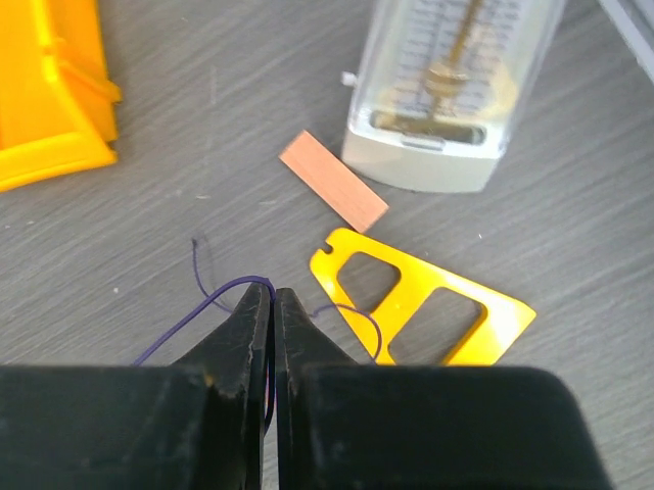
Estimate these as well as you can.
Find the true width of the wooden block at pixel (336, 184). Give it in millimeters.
24mm
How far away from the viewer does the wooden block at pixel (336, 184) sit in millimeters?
285mm
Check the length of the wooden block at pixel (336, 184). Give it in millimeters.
75mm
